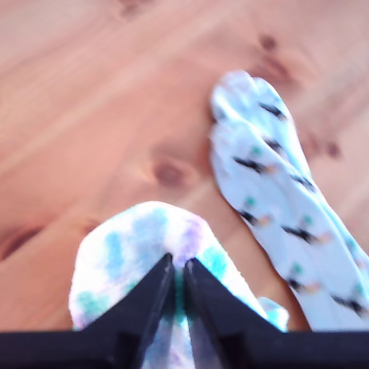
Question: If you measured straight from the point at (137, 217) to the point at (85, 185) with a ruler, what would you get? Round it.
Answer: About 0.12m.

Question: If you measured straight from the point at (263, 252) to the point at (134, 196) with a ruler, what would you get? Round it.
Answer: About 0.11m.

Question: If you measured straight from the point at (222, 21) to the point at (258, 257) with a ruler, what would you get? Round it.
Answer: About 0.20m.

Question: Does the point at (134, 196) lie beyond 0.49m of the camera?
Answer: No.

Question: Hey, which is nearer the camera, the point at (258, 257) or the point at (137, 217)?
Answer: The point at (137, 217).

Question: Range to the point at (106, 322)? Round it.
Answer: About 0.08m.

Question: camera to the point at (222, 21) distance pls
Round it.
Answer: About 0.30m.

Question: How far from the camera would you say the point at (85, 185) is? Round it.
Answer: About 0.24m.

